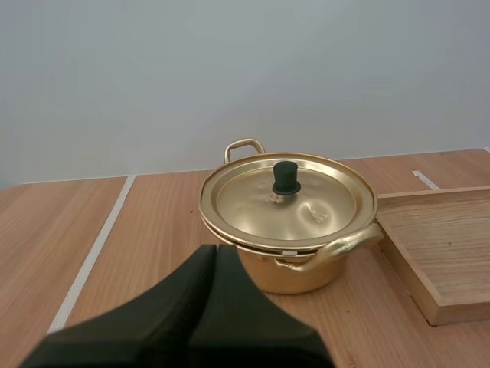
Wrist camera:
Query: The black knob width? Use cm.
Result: 2.0
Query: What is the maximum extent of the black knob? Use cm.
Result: 3.2
